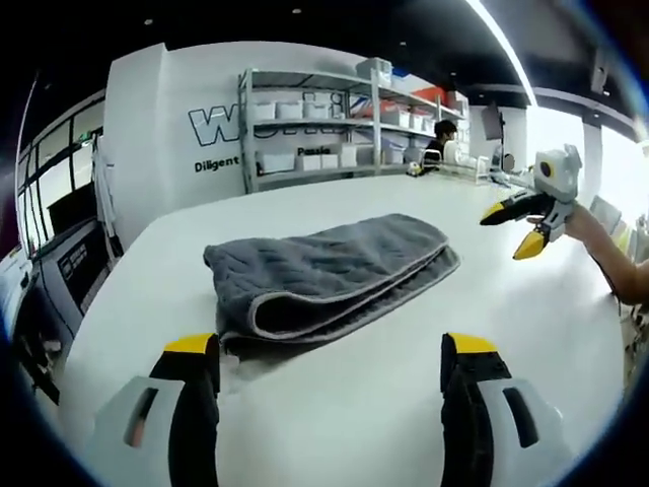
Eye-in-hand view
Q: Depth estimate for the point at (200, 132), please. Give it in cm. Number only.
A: 185.4
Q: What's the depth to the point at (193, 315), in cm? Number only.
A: 21.1
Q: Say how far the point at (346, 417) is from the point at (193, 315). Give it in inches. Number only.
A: 8.0
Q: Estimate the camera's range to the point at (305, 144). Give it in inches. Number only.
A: 102.4
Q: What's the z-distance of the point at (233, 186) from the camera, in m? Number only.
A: 2.282
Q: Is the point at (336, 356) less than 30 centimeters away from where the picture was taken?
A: yes
